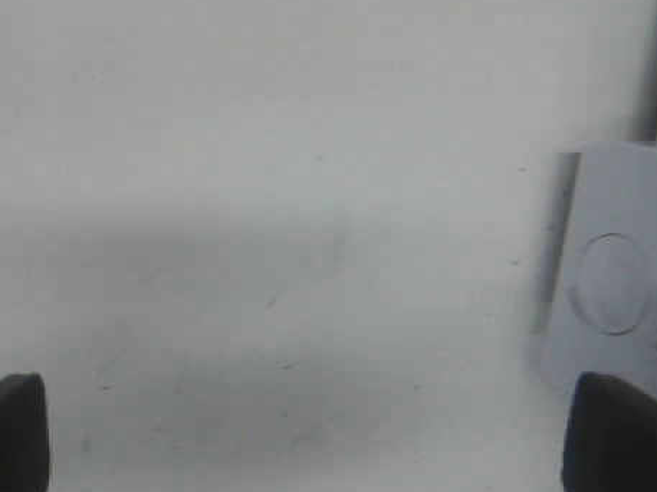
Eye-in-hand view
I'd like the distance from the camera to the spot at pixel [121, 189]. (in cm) Approximately 24.0cm.
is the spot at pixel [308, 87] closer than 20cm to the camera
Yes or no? no
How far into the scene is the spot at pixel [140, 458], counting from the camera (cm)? The camera is 26.7cm from the spot at pixel [140, 458].
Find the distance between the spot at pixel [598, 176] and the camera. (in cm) I'd estimate 27.1cm.
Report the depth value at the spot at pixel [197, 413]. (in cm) About 27.1cm from the camera.
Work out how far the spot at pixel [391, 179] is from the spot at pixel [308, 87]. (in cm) They're about 4.9cm apart.
